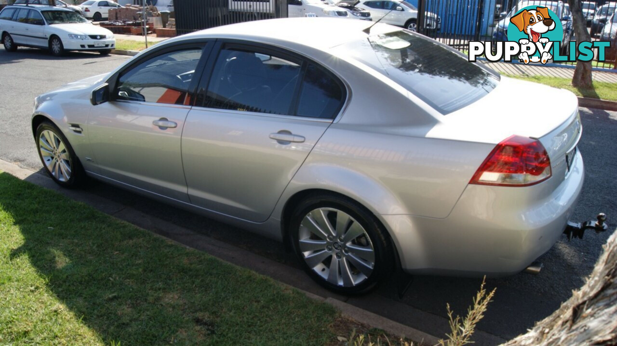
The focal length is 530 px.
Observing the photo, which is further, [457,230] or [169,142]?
[169,142]

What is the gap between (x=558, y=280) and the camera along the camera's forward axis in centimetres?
390

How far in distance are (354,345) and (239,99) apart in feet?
6.46

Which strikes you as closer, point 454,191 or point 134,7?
point 454,191

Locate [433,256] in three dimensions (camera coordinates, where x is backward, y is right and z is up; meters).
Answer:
(-3.28, 0.77, -0.52)

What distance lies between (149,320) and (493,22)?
14347 millimetres

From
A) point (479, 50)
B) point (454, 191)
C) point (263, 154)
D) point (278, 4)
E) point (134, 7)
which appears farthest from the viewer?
point (134, 7)

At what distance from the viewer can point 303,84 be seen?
3.71 metres

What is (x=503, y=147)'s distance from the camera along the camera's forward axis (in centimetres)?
298

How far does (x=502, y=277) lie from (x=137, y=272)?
2.47m

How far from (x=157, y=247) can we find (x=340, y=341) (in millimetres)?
1770

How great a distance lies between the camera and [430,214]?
3.16 metres

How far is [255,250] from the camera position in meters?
4.44

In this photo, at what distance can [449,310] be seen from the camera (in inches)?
127

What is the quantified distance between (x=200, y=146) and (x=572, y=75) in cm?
1117

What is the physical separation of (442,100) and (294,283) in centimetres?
168

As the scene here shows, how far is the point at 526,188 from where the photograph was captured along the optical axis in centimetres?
299

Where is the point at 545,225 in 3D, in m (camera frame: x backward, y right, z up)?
(-3.10, 1.38, -0.31)

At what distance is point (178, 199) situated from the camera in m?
4.50

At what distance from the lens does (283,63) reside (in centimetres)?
384

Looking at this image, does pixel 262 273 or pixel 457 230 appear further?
pixel 262 273

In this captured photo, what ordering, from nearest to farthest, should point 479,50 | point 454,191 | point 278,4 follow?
point 454,191, point 479,50, point 278,4

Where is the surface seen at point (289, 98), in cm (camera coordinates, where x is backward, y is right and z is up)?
(-375, -14, 53)
